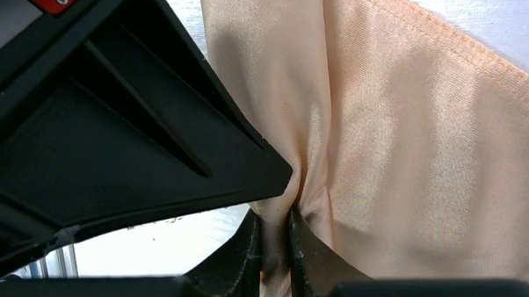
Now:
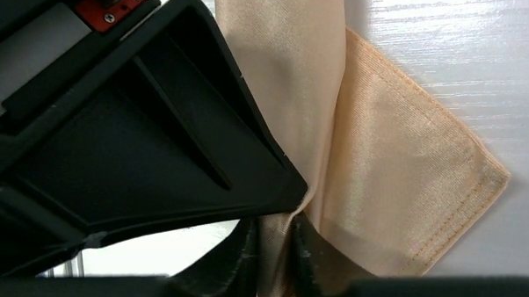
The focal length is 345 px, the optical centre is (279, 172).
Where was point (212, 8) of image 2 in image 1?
[201, 25]
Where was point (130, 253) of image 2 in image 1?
[124, 258]
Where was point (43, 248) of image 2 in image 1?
on the gripper
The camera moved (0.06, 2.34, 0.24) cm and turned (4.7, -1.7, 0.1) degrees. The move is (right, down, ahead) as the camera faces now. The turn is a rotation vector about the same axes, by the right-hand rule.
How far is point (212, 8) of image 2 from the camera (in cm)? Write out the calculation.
Match in image 1: (201, 25)
Lens distortion: small
Without the rotation = (201, 25) rotated by (-4.7, 1.7, -0.1) degrees = (214, 58)
Shift in y = 58 - 8 = 50 px
Pixels from centre = 58 - 172 = -114 px
Depth = (focal length * move down - pixels from centre * move ahead) / shift = (345 * 2.34 - (-114) * 0.24) / 50 = (807.3 - (-27.36)) / 50 = 834.66 / 50 = 16.7 cm
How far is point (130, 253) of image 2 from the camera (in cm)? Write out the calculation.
Match in image 1: (124, 258)
Lens distortion: small
Without the rotation = (124, 258) rotated by (-4.7, 1.7, -0.1) degrees = (133, 288)
Shift in y = 288 - 253 = 35 px
Pixels from centre = 288 - 172 = 116 px
Depth = (focal length * move down - pixels from centre * move ahead) / shift = (345 * 2.34 - 116 * 0.24) / 35 = (807.3 - 27.84) / 35 = 779.46 / 35 = 22.3 cm
